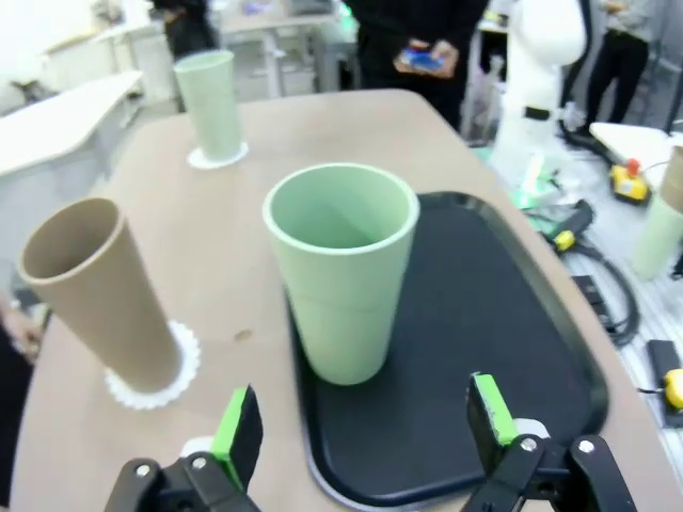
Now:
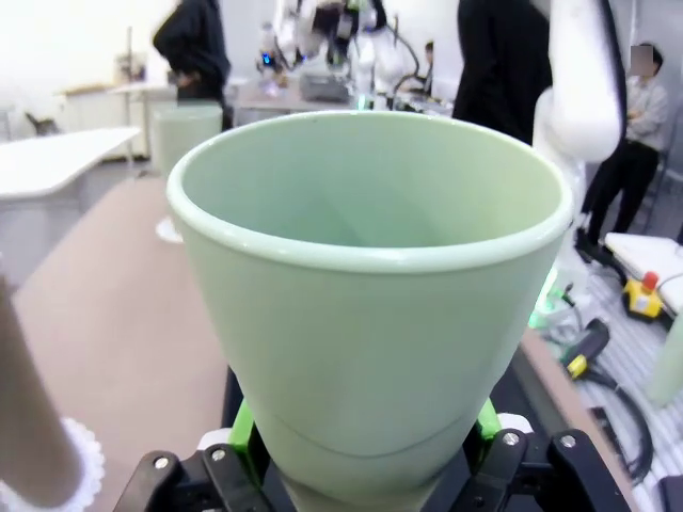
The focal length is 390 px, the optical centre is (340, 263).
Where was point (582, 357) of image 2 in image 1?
[569, 233]
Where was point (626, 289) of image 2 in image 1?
[611, 174]
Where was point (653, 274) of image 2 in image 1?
[635, 161]
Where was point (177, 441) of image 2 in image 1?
[252, 315]
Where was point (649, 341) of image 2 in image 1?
[636, 221]
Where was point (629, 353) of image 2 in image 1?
[616, 230]
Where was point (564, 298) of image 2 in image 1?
[551, 181]
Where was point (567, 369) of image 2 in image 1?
[555, 242]
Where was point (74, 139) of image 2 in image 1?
[77, 95]
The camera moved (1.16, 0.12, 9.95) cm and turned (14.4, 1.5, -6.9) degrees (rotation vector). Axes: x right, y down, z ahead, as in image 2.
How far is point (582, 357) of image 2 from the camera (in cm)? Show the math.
Match in image 1: (569, 233)
Lens distortion: too large to triangulate
Depth by eye ≈ 49.2 cm
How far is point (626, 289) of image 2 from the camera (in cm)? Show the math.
Match in image 1: (611, 174)
Lens distortion: too large to triangulate
Depth by eye ≈ 70.1 cm
